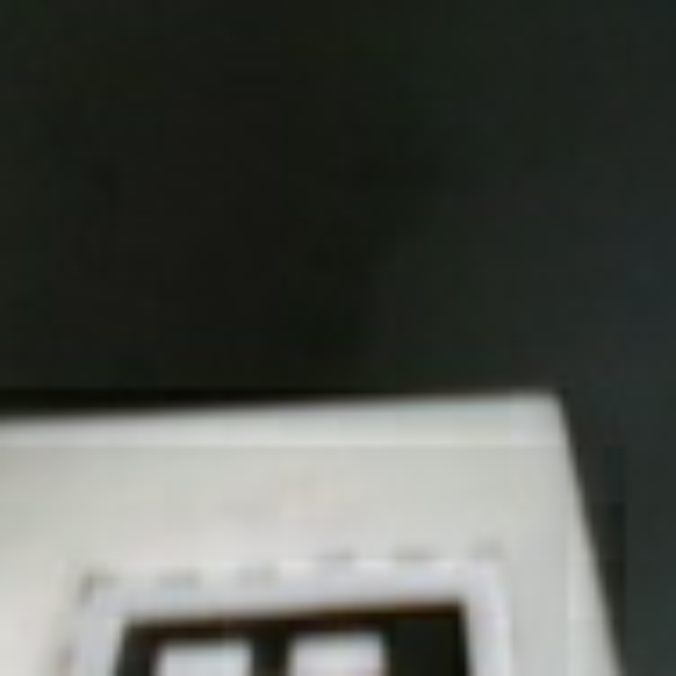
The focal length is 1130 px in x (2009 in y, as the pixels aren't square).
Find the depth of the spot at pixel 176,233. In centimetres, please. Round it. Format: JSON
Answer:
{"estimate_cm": 13}
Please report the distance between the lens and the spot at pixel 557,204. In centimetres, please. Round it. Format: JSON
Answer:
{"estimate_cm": 12}
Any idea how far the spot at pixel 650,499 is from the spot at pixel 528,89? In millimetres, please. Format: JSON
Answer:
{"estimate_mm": 31}
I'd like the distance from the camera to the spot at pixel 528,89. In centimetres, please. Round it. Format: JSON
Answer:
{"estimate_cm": 12}
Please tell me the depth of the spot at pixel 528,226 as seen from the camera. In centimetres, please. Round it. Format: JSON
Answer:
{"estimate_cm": 12}
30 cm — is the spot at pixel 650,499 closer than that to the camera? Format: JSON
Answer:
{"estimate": true}
